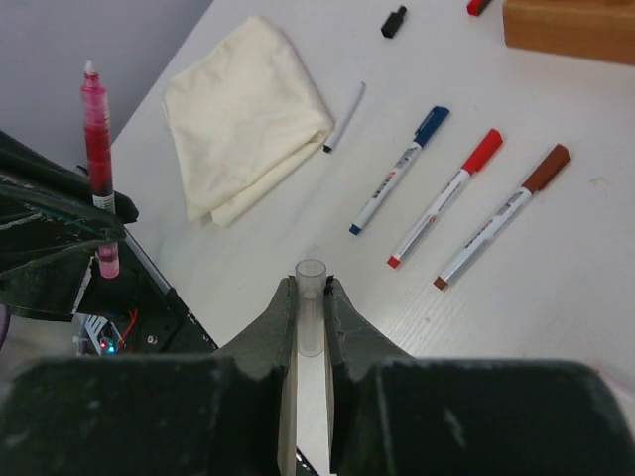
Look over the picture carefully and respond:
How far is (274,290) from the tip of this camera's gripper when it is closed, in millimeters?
237

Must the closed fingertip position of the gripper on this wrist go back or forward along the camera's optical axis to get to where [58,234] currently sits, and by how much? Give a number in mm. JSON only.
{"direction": "forward", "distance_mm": 33}

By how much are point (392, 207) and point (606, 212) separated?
0.515 feet

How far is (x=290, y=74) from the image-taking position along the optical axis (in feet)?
1.470

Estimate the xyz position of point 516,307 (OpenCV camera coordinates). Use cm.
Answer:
(14.3, 4.9, 27.6)

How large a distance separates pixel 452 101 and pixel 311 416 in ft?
0.998

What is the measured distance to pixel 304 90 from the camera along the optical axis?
1.407 feet

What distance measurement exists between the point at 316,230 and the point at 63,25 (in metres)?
0.499

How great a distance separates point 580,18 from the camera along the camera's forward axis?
0.277 m

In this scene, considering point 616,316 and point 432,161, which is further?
point 432,161

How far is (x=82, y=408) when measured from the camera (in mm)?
32

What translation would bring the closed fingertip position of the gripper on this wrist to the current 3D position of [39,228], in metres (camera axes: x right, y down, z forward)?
(-0.128, -0.022, 0.029)

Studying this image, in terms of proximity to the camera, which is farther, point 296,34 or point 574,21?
point 296,34

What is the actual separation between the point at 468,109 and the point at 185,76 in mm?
373

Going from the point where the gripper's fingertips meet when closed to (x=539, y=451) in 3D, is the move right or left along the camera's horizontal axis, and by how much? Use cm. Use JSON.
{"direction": "right", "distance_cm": 1.9}

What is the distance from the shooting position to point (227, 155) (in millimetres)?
454

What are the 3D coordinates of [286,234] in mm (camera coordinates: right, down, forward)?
(-32, -5, 395)

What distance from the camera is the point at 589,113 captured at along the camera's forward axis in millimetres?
294

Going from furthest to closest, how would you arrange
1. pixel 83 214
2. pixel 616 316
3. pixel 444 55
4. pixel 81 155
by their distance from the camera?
1. pixel 81 155
2. pixel 444 55
3. pixel 616 316
4. pixel 83 214

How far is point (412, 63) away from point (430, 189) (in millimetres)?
143

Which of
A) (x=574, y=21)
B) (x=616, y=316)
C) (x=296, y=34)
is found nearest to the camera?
(x=616, y=316)

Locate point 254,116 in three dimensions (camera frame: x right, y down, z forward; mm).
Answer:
(-74, -144, 455)

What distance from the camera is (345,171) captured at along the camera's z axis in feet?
1.261

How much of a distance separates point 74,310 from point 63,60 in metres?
0.404

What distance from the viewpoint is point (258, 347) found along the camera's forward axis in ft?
0.269

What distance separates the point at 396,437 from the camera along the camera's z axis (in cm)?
3.8

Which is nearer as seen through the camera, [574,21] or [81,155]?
[574,21]
